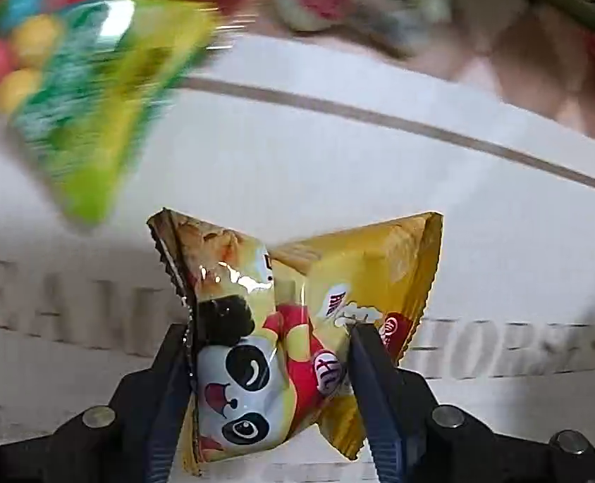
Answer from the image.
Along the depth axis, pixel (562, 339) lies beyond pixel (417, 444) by one hundred fourteen millimetres.
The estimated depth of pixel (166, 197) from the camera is one hundred forty-six millimetres.
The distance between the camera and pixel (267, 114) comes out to one hundred forty-nine millimetres.
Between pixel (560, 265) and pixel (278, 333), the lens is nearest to pixel (278, 333).
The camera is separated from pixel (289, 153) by one hundred fifty-two millimetres.
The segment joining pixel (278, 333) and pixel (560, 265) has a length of one hundred fifty millimetres.
